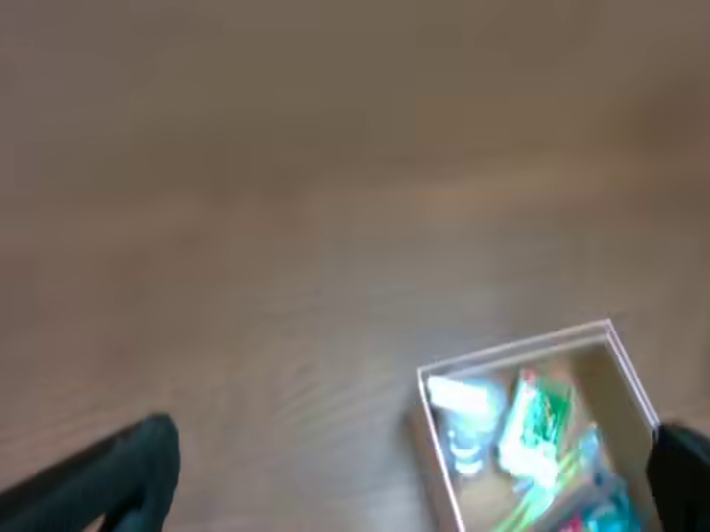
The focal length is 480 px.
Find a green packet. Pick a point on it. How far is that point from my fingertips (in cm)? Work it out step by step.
Where the fingertips would meet: pixel (413, 437), depth ≈ 9.5 cm
Green packet: pixel (539, 415), depth ≈ 46.5 cm
Ahead = object depth − fingertip depth = 46.5 − 9.5 = 37.0 cm
Right of the fingertips ≈ 11.8 cm
Down from the fingertips ≈ 11.0 cm
Straight-line distance = √(ahead² + right² + down²) = √(37.0² + 11.8² + 11.0²) = 40.4 cm
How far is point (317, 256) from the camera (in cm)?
55.8
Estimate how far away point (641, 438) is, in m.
0.419
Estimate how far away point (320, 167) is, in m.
0.599
